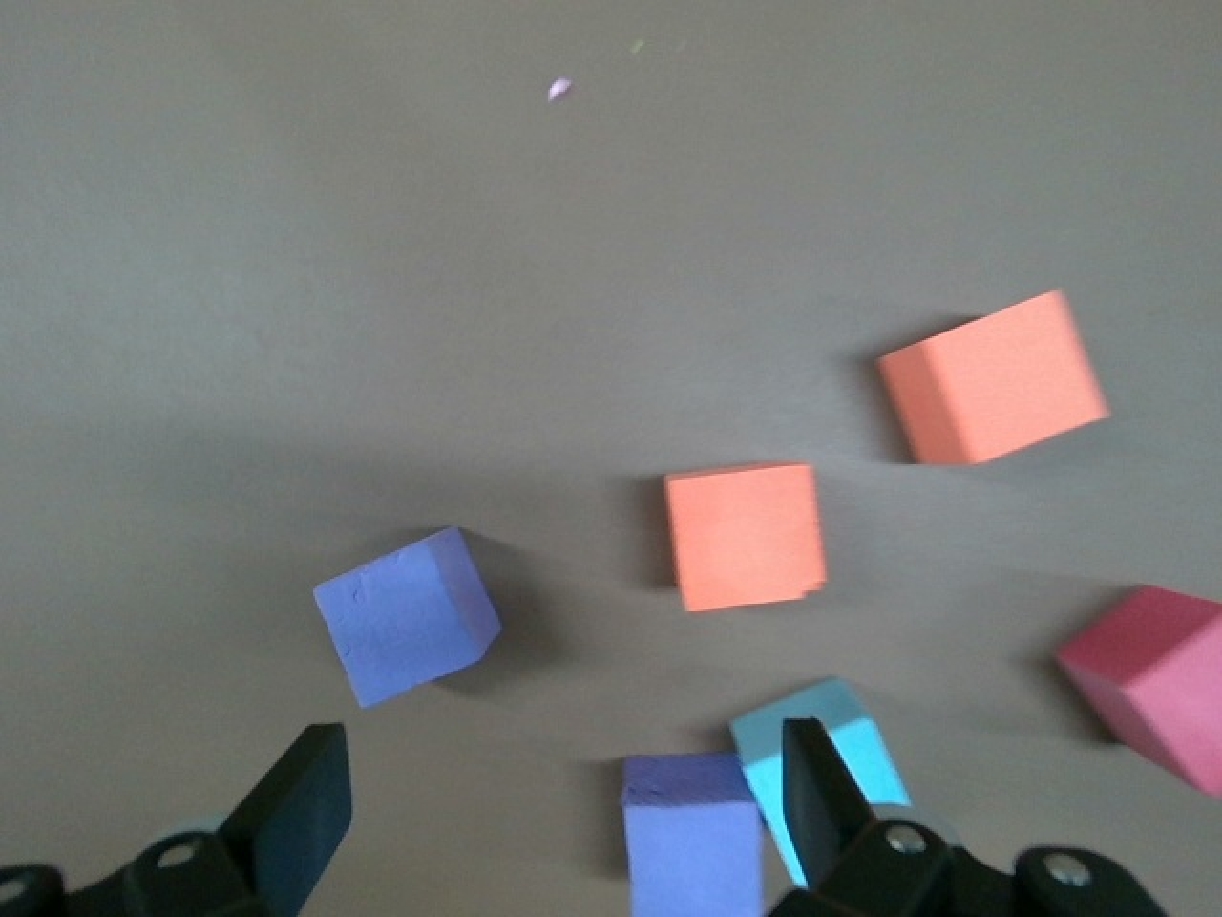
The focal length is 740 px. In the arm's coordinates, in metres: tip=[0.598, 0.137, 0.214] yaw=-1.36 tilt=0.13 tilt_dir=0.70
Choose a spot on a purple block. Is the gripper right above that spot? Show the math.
Purple block: at (409, 616)
Going straight down, the gripper lands at: (616, 574)
Offset right in the picture: about -0.090 m
Offset up in the picture: about -0.008 m
Picture right, in the arm's axes = (cos(yaw), sin(yaw)) = (cos(-1.36), sin(-1.36)) = (0.209, -0.978)
Picture up, in the arm's axes = (-sin(yaw), cos(yaw)) = (0.978, 0.209)
Move = offset right * picture right + offset up * picture up = -0.090 * (0.209, -0.978) + (-0.008) * (0.978, 0.209) = (-0.027, 0.086) m
New position = tip + move = (0.598, 0.137) + (-0.027, 0.086) = (0.571, 0.223) m
Distance to move = sqrt((-0.027)^2 + 0.086^2) = 0.090 m
Lined up (within 0.02 m)? 0.090 >= 0.02, so no
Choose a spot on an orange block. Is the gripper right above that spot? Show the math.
Orange block: at (999, 383)
Going straight down, the gripper lands at: (616, 574)
Offset right in the picture: about 0.170 m
Offset up in the picture: about 0.091 m
Picture right, in the arm's axes = (cos(yaw), sin(yaw)) = (cos(-1.36), sin(-1.36)) = (0.209, -0.978)
Picture up, in the arm's axes = (-sin(yaw), cos(yaw)) = (0.978, 0.209)
Move = offset right * picture right + offset up * picture up = 0.170 * (0.209, -0.978) + 0.091 * (0.978, 0.209) = (0.125, -0.147) m
New position = tip + move = (0.598, 0.137) + (0.125, -0.147) = (0.723, -0.010) m
Distance to move = sqrt(0.125^2 + (-0.147)^2) = 0.193 m
Lined up (within 0.02 m)? 0.193 >= 0.02, so no
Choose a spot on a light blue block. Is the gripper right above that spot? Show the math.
Light blue block: at (829, 702)
Going straight down, the gripper lands at: (616, 574)
Offset right in the picture: about 0.104 m
Offset up in the picture: about -0.059 m
Picture right, in the arm's axes = (cos(yaw), sin(yaw)) = (cos(-1.36), sin(-1.36)) = (0.209, -0.978)
Picture up, in the arm's axes = (-sin(yaw), cos(yaw)) = (0.978, 0.209)
Move = offset right * picture right + offset up * picture up = 0.104 * (0.209, -0.978) + (-0.059) * (0.978, 0.209) = (-0.036, -0.114) m
New position = tip + move = (0.598, 0.137) + (-0.036, -0.114) = (0.562, 0.023) m
Distance to move = sqrt((-0.036)^2 + (-0.114)^2) = 0.120 m
Lined up (within 0.02 m)? 0.120 >= 0.02, so no
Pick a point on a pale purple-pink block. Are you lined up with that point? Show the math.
Pale purple-pink block: at (1142, 663)
Going straight down, the gripper lands at: (616, 574)
Offset right in the picture: about 0.234 m
Offset up in the picture: about -0.033 m
Picture right, in the arm's axes = (cos(yaw), sin(yaw)) = (cos(-1.36), sin(-1.36)) = (0.209, -0.978)
Picture up, in the arm's axes = (-sin(yaw), cos(yaw)) = (0.978, 0.209)
Move = offset right * picture right + offset up * picture up = 0.234 * (0.209, -0.978) + (-0.033) * (0.978, 0.209) = (0.017, -0.236) m
New position = tip + move = (0.598, 0.137) + (0.017, -0.236) = (0.615, -0.099) m
Distance to move = sqrt(0.017^2 + (-0.236)^2) = 0.237 m
Lined up (within 0.02 m)? 0.237 >= 0.02, so no
